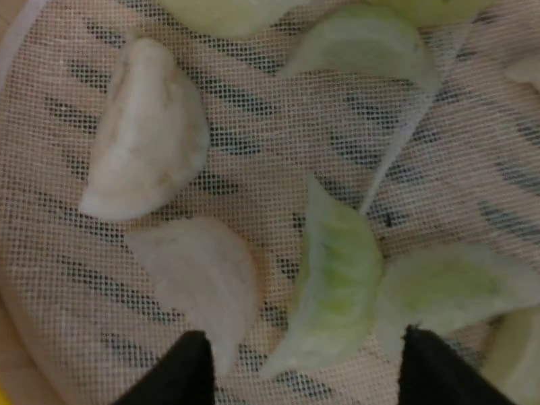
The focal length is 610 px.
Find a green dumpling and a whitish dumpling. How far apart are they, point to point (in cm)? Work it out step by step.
Green dumpling: at (336, 279), depth ~ 16.7 cm
Whitish dumpling: at (198, 279), depth ~ 16.4 cm
Difference in the image plane ~ 3.7 cm
Depth difference = 16.7 - 16.4 = 0.3 cm
Total distance = sqrt(difference in the image plane**2 + depth difference**2) = sqrt(3.7**2 + 0.3**2) = 3.7 cm
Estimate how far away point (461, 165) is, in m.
0.178
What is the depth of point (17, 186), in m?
0.159
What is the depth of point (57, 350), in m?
0.161
